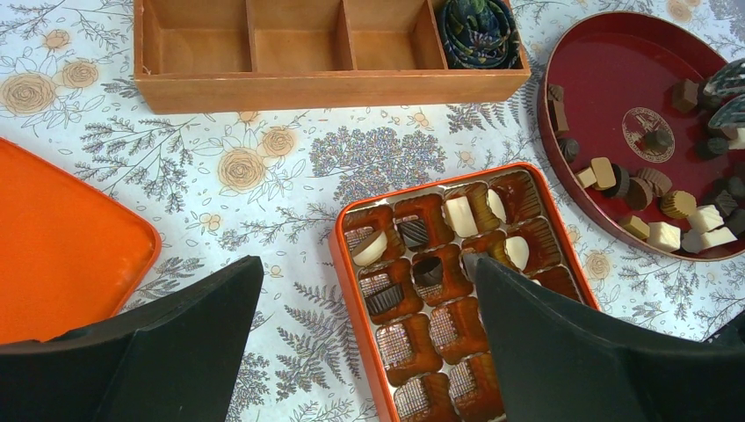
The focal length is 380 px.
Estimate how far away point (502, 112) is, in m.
0.401
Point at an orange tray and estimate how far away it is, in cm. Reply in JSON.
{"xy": [78, 245], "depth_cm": 28.1}
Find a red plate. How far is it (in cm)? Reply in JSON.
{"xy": [625, 54], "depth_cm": 46.2}
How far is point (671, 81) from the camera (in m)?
0.466
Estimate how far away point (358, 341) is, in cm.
29.8
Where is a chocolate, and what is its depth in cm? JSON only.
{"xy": [686, 87], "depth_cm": 44.4}
